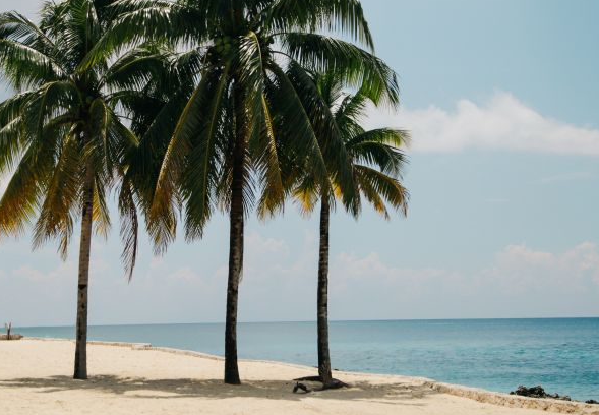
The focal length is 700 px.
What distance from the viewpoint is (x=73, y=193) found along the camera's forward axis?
707 inches

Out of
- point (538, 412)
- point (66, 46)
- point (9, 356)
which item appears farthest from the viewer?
point (9, 356)

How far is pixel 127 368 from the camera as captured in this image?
2086 centimetres

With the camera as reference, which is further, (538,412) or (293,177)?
(293,177)

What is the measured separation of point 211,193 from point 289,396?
4.95m

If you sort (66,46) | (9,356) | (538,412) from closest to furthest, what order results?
(538,412), (66,46), (9,356)

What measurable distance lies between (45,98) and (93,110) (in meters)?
1.31

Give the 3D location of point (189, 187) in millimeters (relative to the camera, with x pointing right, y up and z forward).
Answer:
(-2444, 446, 15512)

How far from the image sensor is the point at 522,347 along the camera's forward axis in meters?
80.1

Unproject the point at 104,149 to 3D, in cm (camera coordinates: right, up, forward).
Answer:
(-453, 136, 1602)

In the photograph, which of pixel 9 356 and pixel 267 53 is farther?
pixel 9 356

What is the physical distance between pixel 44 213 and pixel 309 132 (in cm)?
733

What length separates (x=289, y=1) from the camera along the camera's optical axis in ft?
50.9

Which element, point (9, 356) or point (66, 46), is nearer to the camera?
point (66, 46)

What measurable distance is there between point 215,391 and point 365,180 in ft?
22.5

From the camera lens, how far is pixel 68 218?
18.1 metres

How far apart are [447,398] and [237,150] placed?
7.29 metres

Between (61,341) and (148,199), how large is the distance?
25845mm

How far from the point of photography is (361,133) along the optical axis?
18.8 m

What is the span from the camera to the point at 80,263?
17.0 m

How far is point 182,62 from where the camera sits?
55.6 feet

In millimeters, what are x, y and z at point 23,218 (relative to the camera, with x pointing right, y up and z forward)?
(-7043, -274, 17582)

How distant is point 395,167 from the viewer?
18834 millimetres
